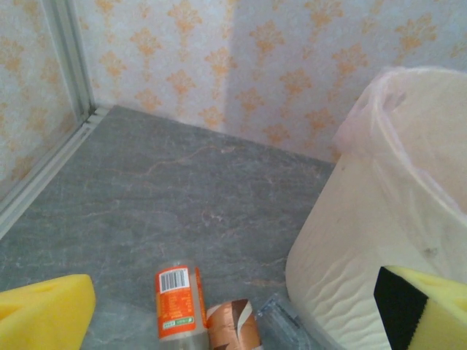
forward gap from the fingertips along the gripper's pointing direction to the orange-label bottle at 177,302: 16.8 cm
the orange-label bottle at 177,302 offset from gripper (L/R): Left: 6.5 cm
Own-frame vertical TCP shift toward the orange-label bottle at 177,302: Down
